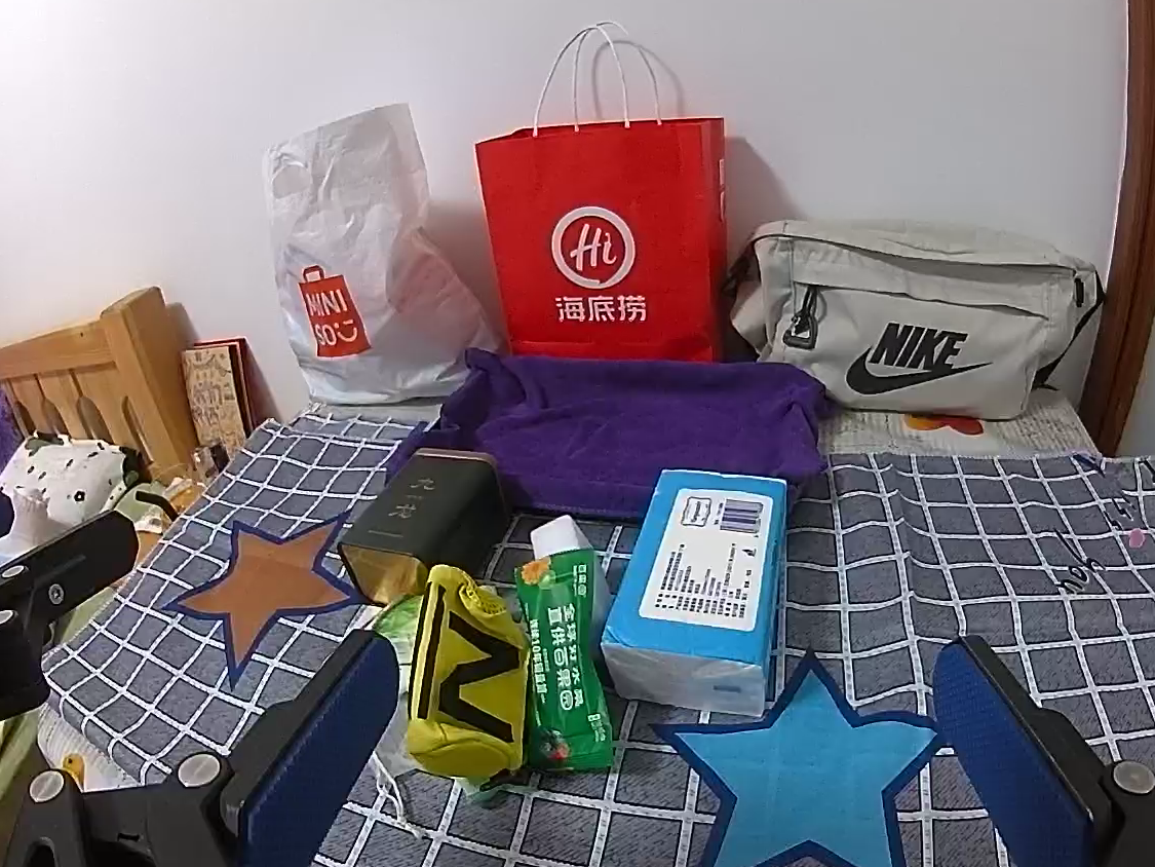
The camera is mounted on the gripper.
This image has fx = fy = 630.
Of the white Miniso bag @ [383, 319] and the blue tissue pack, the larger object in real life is the white Miniso bag.
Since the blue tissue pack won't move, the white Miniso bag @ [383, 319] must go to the right in the image to meet it.
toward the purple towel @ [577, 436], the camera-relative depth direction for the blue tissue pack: farther
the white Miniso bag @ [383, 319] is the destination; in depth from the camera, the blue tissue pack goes farther
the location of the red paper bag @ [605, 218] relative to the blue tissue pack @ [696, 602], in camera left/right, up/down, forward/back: 0.076 m to the left, 0.309 m up and 0.230 m forward
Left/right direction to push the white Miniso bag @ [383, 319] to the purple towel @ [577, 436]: right.
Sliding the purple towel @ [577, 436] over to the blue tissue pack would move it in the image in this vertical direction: down.
